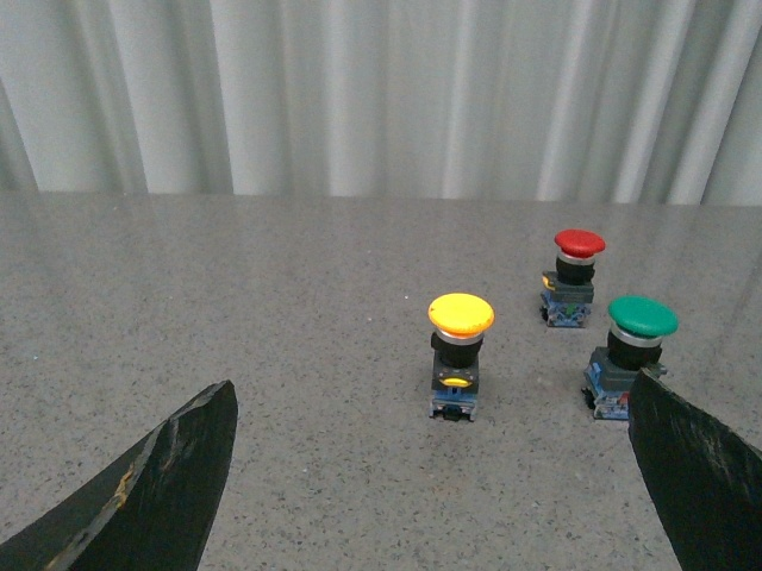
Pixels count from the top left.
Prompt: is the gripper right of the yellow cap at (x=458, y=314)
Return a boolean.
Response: False

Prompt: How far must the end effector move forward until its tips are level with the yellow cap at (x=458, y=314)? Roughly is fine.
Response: Approx. 0.16 metres.

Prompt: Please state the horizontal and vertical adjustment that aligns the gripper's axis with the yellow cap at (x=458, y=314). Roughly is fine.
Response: Right 0.04 metres, down 0.08 metres.

